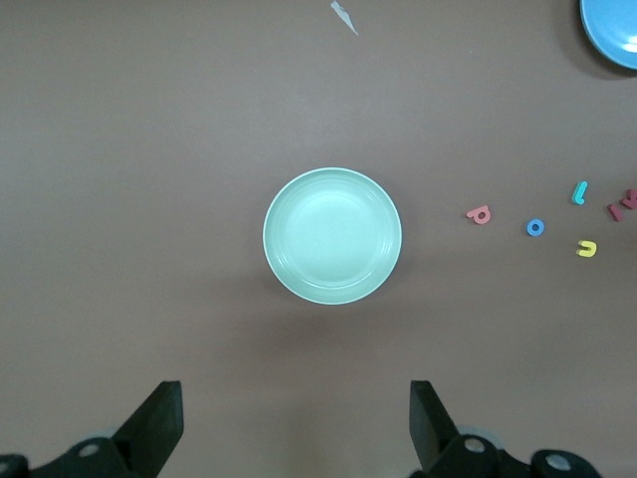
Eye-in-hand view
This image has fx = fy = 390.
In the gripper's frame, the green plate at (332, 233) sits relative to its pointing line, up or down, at 4 cm up.
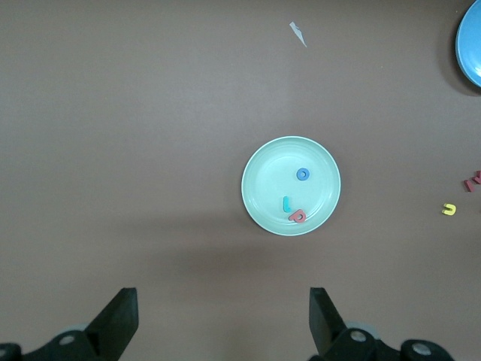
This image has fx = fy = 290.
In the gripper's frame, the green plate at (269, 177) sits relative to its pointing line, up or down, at 4 cm up.
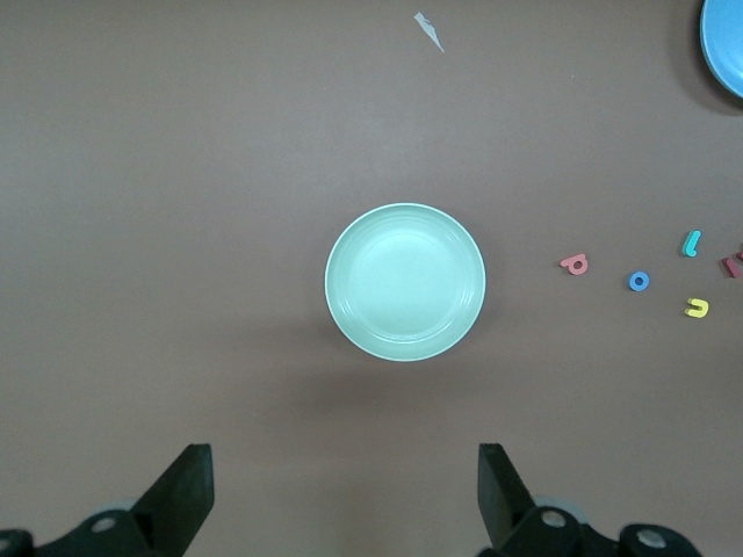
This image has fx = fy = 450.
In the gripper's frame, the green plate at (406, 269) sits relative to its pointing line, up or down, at 4 cm up.
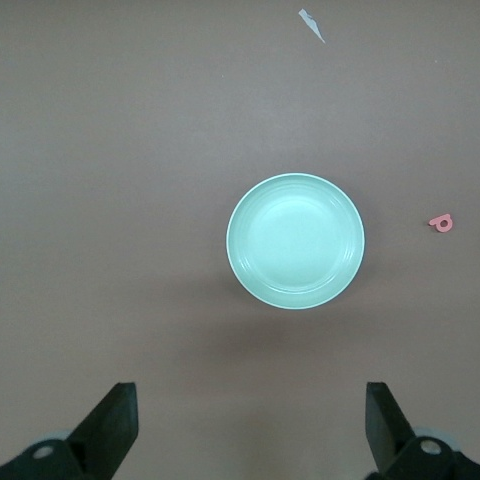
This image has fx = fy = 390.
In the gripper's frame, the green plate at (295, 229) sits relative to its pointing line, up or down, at 5 cm up.
